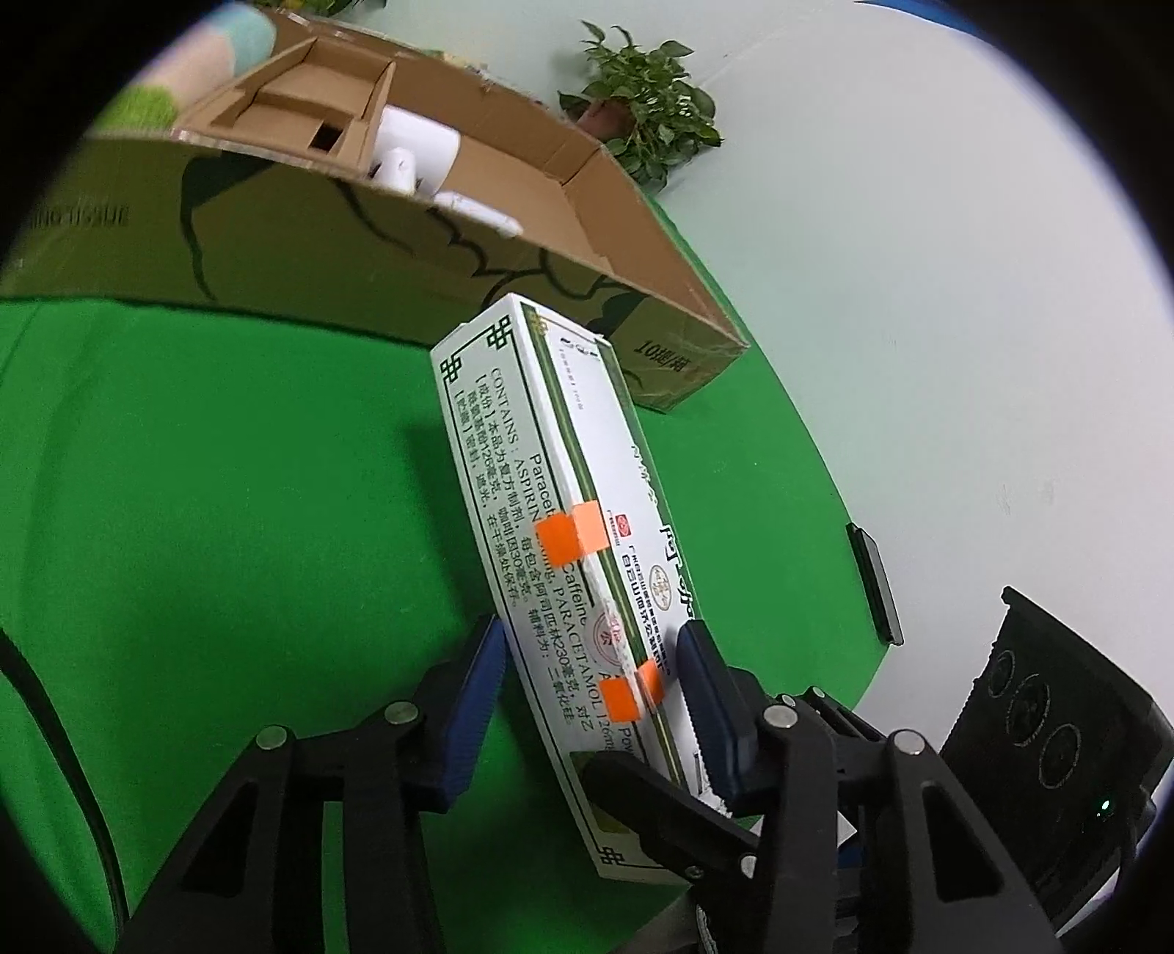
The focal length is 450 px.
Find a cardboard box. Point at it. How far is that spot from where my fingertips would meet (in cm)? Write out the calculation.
Where the fingertips would meet: pixel (592, 627), depth ~ 13.1 cm
Cardboard box: pixel (540, 419), depth ~ 11.0 cm
Ahead = object depth - fingertip depth = 11.0 - 13.1 = -2.1 cm
Right of the fingertips ~ -1.3 cm
Down from the fingertips ~ -5.7 cm
Total distance = sqrt(ahead**2 + right**2 + down**2) = sqrt((-2.1)**2 + (-1.3)**2 + (-5.7)**2) = 6.2 cm
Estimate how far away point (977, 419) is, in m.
0.484
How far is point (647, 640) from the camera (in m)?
0.110
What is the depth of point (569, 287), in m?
0.181
